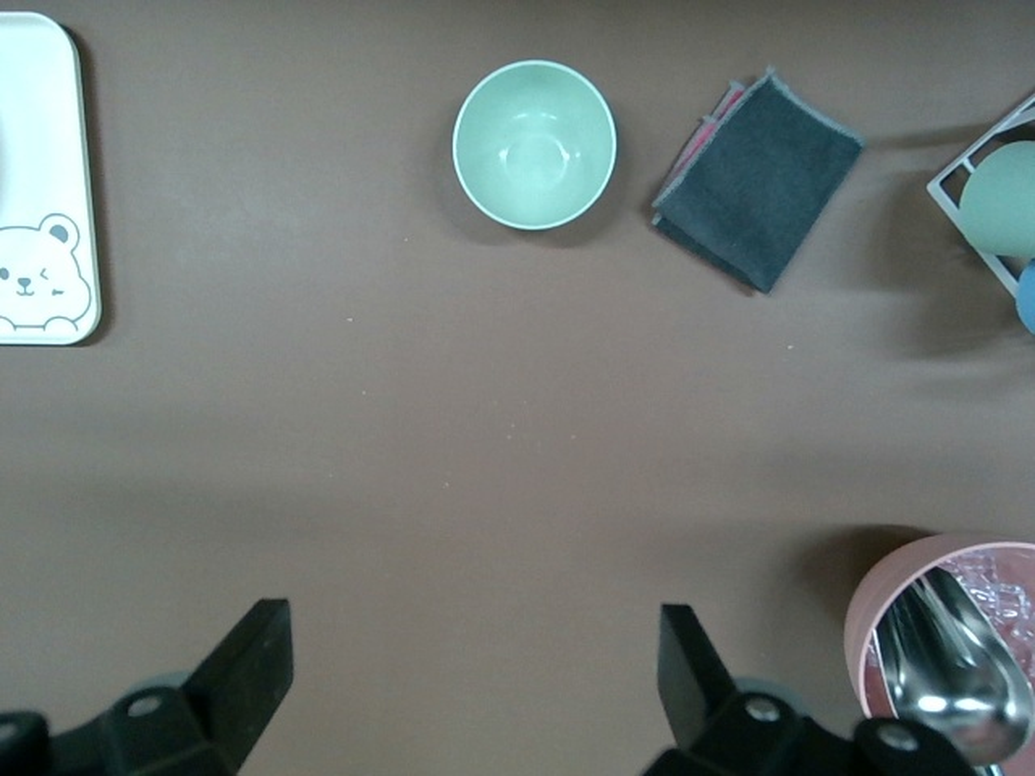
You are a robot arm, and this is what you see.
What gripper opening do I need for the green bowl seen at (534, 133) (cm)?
Roughly 12.0 cm.
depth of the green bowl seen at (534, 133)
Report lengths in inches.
The green bowl seen at (534, 133) sits about 19.5 in away.
